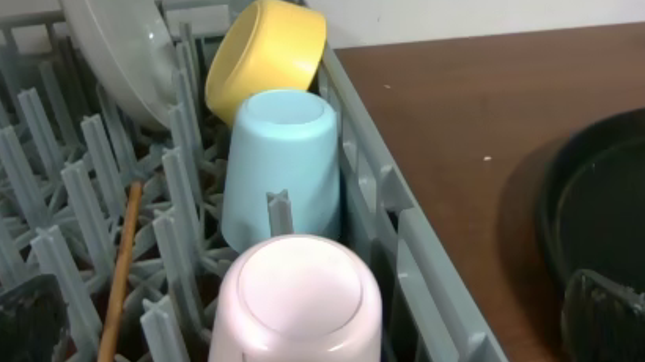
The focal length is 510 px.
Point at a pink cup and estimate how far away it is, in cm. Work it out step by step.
Location: (291, 317)
Edge pixels: (216, 317), (381, 317)
Size in the image = 381 - 216 = 165 px
Physical size ≈ 5.7 cm
Depth = focal length × physical size / size in the image = 510 × 5.7 / 165 = 17.6 cm
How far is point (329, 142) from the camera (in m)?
0.285
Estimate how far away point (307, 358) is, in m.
0.161
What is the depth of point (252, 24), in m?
0.378
